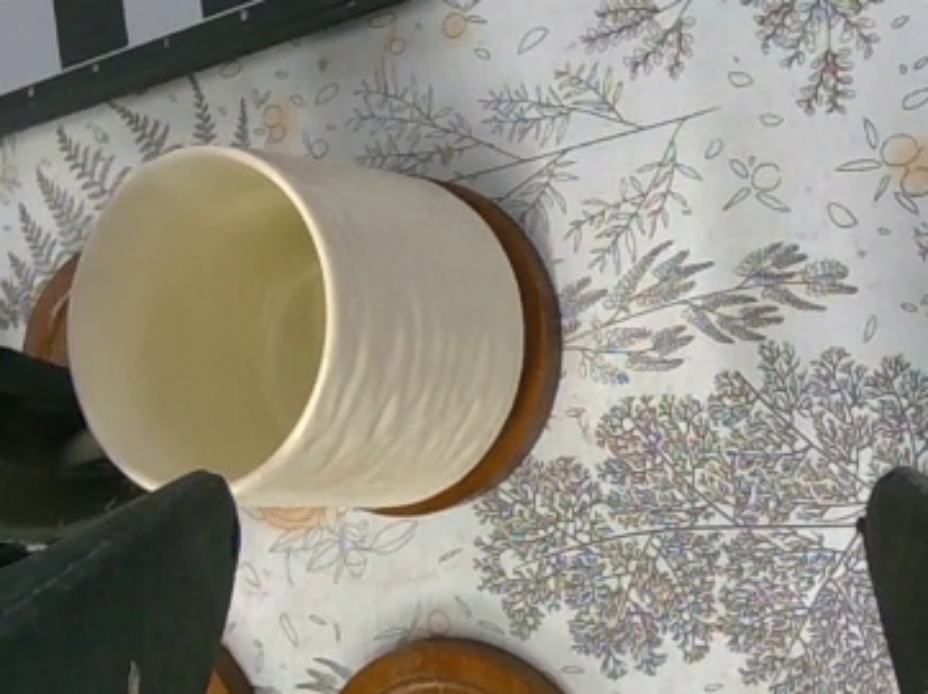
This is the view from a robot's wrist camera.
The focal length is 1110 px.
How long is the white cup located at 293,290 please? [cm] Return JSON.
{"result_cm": 12.4}
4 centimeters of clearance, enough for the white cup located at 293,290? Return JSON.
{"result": false}
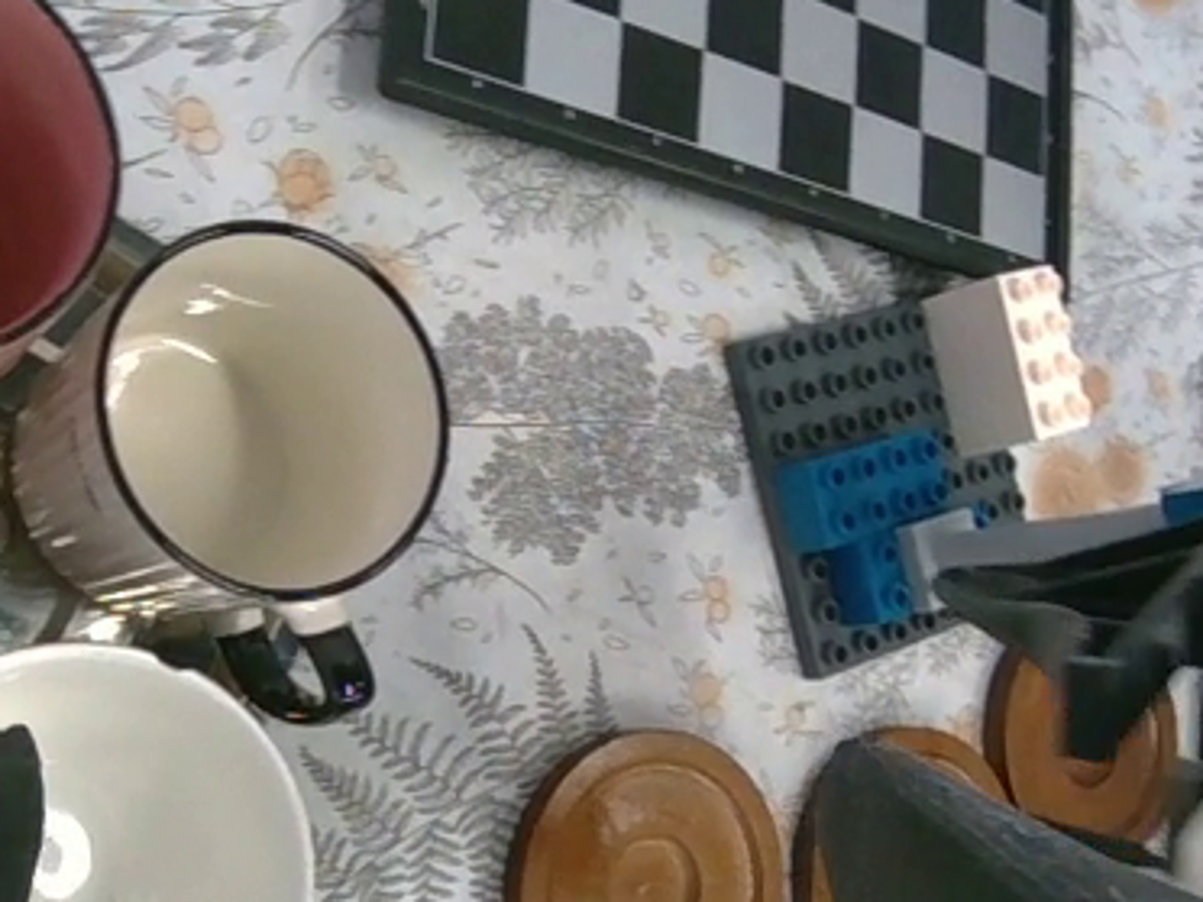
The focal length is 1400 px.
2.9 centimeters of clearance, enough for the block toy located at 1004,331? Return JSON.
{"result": false}
